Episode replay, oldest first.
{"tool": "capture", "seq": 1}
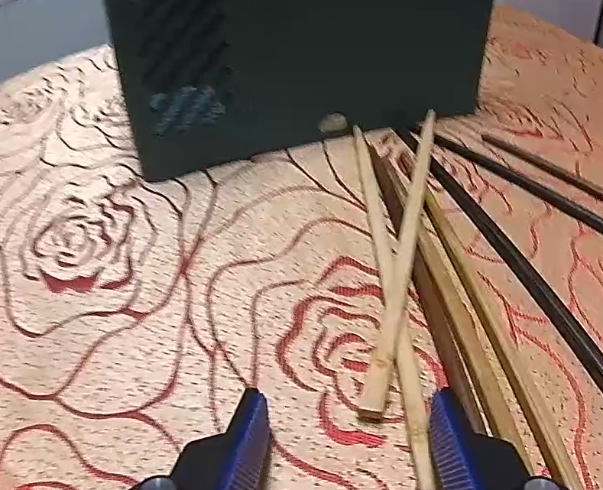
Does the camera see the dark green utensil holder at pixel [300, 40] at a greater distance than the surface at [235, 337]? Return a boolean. True
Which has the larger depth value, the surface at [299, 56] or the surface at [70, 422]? The surface at [299, 56] lies farther out.
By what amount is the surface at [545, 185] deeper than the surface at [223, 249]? It's 3.1 centimeters deeper.
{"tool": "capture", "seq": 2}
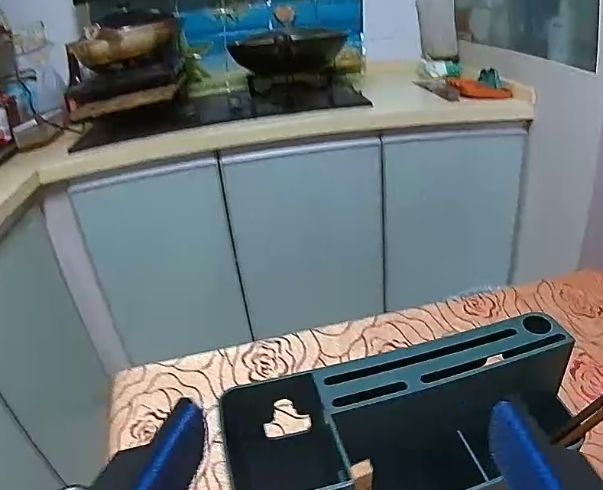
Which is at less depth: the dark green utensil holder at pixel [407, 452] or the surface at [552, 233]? The dark green utensil holder at pixel [407, 452] is closer to the camera.
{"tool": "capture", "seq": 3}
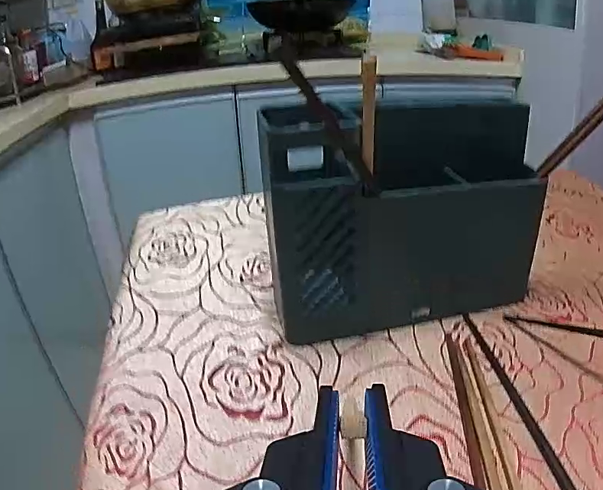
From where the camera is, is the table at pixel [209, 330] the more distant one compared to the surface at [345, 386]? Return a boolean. True
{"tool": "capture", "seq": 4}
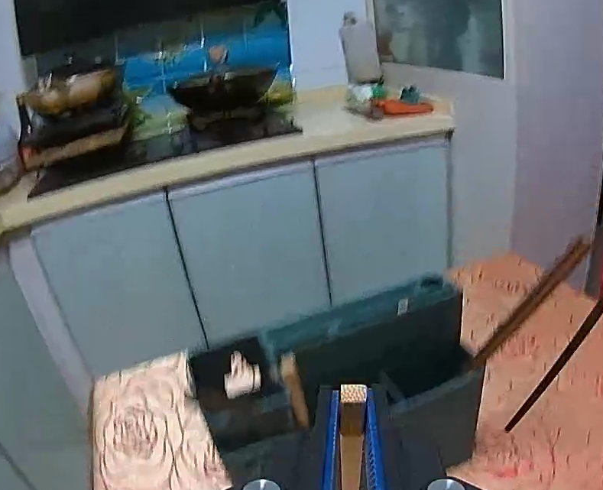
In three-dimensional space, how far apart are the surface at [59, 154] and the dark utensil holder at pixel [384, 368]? They're about 105.3 centimeters apart.
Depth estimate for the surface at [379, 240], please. About 128.5 centimeters from the camera.
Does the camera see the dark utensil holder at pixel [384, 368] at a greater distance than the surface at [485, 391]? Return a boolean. False
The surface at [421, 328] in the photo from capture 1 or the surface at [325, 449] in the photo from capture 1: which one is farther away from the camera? The surface at [421, 328] in the photo from capture 1 is the more distant one.
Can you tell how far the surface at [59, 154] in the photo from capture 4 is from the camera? The depth is 107.9 centimeters.
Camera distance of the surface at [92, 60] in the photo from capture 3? It's about 140.7 centimeters away.
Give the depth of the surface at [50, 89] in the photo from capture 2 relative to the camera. 128.4 centimeters, roughly.
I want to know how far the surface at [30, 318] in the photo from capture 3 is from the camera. The surface at [30, 318] in the photo from capture 3 sits about 81.9 centimeters away.
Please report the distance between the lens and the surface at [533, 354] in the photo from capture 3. I'd say 31.6 centimeters.
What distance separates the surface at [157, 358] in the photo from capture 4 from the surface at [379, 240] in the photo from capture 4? roughly 69.9 centimeters
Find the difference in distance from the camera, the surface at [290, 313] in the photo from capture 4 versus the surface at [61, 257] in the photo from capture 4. It's 23.4 centimeters farther away.
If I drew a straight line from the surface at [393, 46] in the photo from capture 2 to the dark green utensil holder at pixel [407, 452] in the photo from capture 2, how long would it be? Best guess: 146.3 centimeters.
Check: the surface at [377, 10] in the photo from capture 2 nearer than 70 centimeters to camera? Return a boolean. False
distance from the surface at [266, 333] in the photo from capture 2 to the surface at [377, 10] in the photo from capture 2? My estimate is 107.3 centimeters.
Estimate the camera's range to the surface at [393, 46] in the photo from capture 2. Around 146.2 centimeters.
